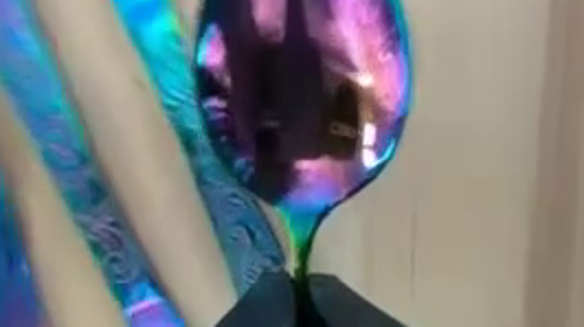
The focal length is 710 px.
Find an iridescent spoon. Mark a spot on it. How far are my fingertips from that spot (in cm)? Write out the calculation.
Where the fingertips would meet: at (291, 317), depth: about 11.0 cm
Iridescent spoon: at (304, 84), depth: about 9.9 cm
Forward = object depth - fingertip depth = 9.9 - 11.0 = -1.1 cm
Right of the fingertips: about 0.1 cm
Down from the fingertips: about -3.4 cm
Straight-line distance = sqrt(forward^2 + right^2 + down^2) = sqrt((-1.1)^2 + 0.1^2 + (-3.4)^2) = 3.6 cm
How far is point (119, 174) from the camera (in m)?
0.153
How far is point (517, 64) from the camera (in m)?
0.141
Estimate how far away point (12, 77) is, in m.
0.151
